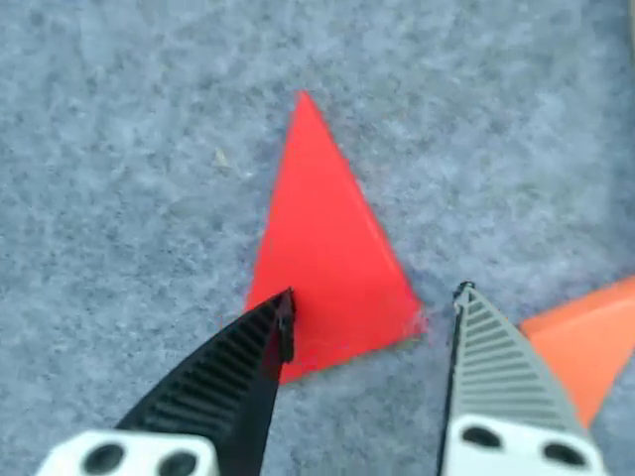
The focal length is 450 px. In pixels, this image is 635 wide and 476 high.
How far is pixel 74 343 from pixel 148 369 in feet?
0.081

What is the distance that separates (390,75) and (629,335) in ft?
0.295

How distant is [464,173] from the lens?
0.373 ft

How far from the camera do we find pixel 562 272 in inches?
4.75

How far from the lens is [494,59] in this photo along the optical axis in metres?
0.103

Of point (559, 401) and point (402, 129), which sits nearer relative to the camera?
point (559, 401)

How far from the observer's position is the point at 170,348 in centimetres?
14.1

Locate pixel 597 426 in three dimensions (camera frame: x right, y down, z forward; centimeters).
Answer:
(8.2, 5.4, 13.0)

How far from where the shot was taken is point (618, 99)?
10.3cm

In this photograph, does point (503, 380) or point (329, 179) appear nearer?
point (503, 380)

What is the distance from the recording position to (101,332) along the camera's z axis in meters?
0.141

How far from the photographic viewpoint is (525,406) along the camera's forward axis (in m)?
0.082

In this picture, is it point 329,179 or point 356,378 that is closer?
point 329,179

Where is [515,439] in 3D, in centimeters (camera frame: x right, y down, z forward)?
(3.3, 3.3, 7.3)

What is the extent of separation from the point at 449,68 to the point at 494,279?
0.187ft

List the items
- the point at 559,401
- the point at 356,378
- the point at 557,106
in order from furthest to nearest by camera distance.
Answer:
1. the point at 356,378
2. the point at 557,106
3. the point at 559,401

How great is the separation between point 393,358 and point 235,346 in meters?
0.054

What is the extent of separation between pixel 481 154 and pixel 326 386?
0.271 ft

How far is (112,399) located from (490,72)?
149 millimetres

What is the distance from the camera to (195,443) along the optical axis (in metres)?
0.074

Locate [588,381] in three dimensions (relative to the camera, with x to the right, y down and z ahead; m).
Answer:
(0.074, 0.038, 0.122)

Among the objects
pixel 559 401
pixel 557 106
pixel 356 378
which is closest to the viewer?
pixel 559 401

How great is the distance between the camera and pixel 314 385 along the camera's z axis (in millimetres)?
142
